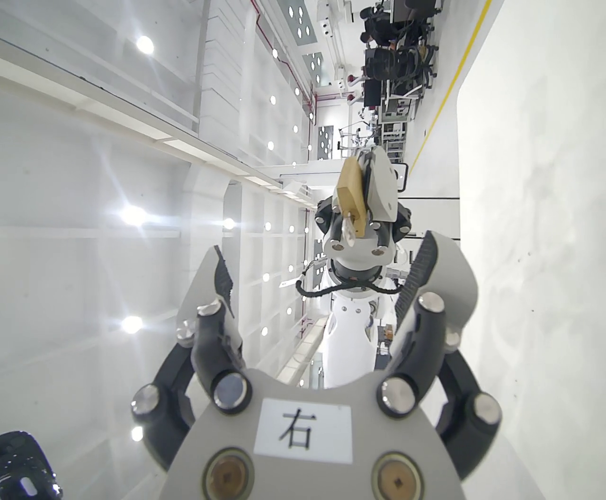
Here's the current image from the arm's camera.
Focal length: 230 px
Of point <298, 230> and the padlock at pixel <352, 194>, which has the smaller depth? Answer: The padlock at pixel <352, 194>.
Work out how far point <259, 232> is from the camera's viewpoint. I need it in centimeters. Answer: 560.6 cm.
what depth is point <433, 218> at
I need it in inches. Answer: 84.2 in.
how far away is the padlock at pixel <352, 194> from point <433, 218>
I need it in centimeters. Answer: 232.6 cm.
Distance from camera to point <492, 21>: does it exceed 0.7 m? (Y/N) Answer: Y.
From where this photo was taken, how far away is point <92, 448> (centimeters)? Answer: 258.2 cm.
